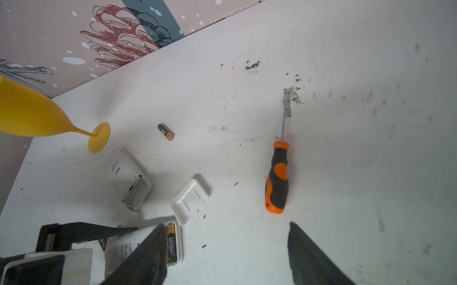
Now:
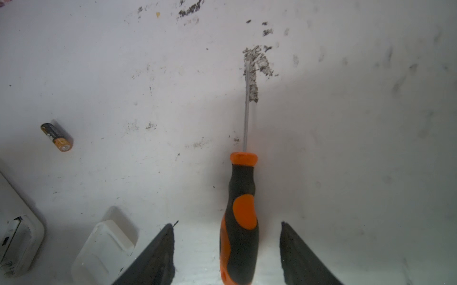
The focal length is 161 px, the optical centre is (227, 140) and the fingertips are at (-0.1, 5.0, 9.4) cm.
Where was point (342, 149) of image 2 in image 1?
[341, 144]
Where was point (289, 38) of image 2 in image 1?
[311, 83]
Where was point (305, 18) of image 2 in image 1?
[321, 73]
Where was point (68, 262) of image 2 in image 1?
[165, 205]
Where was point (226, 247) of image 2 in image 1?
[270, 187]
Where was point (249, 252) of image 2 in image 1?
[283, 191]
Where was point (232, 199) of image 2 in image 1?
[274, 164]
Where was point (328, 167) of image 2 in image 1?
[332, 153]
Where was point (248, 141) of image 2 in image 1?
[284, 138]
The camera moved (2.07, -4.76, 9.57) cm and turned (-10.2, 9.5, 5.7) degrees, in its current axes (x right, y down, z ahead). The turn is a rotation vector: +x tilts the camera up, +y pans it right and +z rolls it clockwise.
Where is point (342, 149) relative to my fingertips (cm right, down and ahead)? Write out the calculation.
Same point in image 1: (341, 144)
Lens distortion: small
Corrected for the turn = (341, 144) rotated by (10.2, -9.5, -5.7) degrees = (305, 107)
Parallax in y = 107 - 149 = -42 px
Pixels from centre = 107 - 140 = -33 px
Depth = (focal length * move down - pixels from centre * move ahead) / parallax = (161 * (-4.76) - (-33) * 9.57) / (-42) = (-766.36 - (-315.81)) / (-42) = -450.55 / (-42) = 10.7 cm
Right of the camera = (x - centre x) * depth / focal length = (342 - 227) * 10.7 / 161 = 7.6 cm
Down from the camera = (y - centre y) * depth / focal length = (149 - 140) * 10.7 / 161 = 0.6 cm
Offset = (right, down, depth) - fingertips = (7.6, 0.6, 10.7) - (-0.1, 5.0, 9.4) = (7.7, -4.4, 1.3) cm
Between the fingers? no
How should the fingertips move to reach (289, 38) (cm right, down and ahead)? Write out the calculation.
Same point in image 1: (311, 83)
Lens distortion: small, but non-square pixels can throw off triangulation
Depth by eye ≈ 12.8 cm
Right of the camera ≈ 4.9 cm
Down from the camera ≈ -7.6 cm
Offset = (right, down, depth) - fingertips = (4.9, -7.6, 12.8) - (-0.1, 5.0, 9.4) = (5.0, -12.6, 3.4) cm
Between the fingers? no
